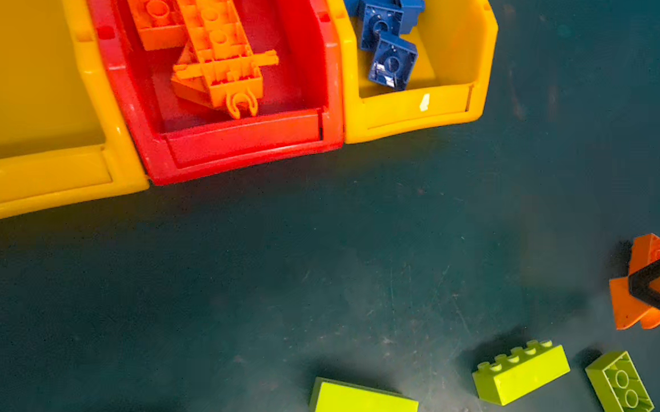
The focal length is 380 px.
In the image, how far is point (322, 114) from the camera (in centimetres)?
25.1

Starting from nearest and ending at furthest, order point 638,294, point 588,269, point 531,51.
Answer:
point 638,294
point 588,269
point 531,51

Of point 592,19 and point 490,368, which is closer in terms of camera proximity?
point 490,368

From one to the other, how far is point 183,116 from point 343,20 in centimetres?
12.3

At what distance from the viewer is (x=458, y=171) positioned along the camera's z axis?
315 mm

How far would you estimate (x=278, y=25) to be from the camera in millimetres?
307

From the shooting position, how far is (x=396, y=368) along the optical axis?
0.880 ft

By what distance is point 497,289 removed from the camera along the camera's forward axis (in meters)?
0.29

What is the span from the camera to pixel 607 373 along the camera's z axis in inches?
10.77

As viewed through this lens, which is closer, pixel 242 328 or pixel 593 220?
pixel 242 328

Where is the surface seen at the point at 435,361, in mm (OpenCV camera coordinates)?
(79, 108, 273)

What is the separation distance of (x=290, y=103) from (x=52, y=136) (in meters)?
0.14

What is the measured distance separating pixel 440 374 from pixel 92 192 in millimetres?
242

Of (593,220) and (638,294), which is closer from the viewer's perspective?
(638,294)

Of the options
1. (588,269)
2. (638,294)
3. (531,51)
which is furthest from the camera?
(531,51)

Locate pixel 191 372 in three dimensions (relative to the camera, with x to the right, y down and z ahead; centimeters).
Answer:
(-8.1, 9.6, 25.4)

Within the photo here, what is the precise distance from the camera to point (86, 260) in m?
0.26

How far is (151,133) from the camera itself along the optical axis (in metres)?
0.23

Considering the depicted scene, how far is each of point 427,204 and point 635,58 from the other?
32.5 cm

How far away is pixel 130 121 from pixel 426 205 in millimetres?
200

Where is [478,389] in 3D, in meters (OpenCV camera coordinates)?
(0.111, 0.129, 0.268)

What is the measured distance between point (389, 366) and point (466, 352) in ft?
0.20

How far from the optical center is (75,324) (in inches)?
9.97
